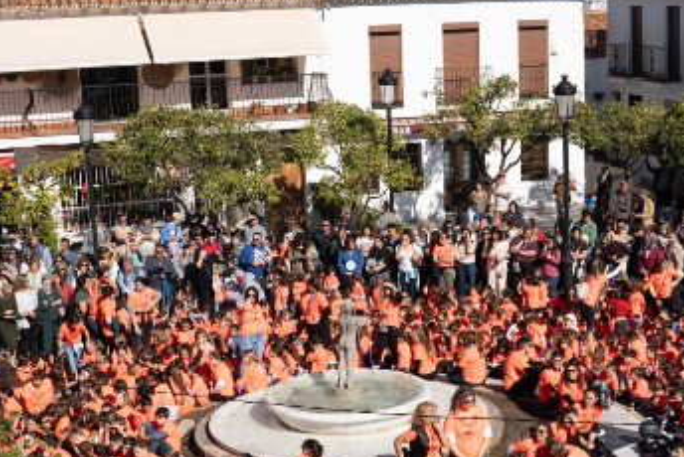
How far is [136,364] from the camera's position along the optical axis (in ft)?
50.3

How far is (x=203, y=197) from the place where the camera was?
77.3 feet

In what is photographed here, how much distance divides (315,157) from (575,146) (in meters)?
6.07

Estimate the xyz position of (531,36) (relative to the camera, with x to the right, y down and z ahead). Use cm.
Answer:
(428, -431, 2985)

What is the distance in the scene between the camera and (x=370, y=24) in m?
29.1

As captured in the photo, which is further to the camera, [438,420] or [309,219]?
[309,219]

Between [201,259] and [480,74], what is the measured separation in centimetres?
1127

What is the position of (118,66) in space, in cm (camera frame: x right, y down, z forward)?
(-463, -335, 2799)

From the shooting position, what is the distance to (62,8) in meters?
27.5

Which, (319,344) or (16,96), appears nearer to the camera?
(319,344)

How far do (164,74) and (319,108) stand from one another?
3.84 m

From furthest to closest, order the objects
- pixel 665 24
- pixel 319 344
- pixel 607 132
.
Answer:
pixel 665 24 → pixel 607 132 → pixel 319 344

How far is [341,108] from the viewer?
26.5 m

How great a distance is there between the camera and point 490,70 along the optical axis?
29056mm

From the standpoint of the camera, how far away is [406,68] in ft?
95.9

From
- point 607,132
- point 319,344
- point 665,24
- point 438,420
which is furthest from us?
point 665,24

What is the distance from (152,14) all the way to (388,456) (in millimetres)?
17284

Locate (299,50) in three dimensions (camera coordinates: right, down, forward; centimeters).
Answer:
(-87, -369, 2783)

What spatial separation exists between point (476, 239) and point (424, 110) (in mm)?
9103

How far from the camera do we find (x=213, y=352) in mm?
15489

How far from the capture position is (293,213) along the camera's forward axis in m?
28.7

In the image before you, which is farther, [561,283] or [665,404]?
[561,283]

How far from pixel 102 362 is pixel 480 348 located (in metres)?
4.93
